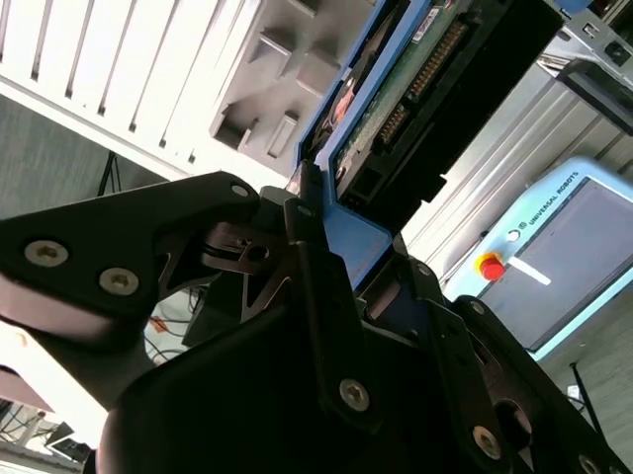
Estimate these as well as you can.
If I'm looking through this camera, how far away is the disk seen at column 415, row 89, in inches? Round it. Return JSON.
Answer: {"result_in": 5}
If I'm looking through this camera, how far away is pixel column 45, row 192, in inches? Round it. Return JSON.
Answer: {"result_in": 57}
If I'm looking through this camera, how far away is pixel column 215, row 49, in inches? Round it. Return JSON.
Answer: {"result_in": 17}
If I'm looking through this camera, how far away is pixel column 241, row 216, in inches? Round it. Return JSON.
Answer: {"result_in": 4}
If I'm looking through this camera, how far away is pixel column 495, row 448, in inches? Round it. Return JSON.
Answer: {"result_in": 3}
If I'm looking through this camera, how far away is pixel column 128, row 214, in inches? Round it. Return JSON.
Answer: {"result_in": 3}
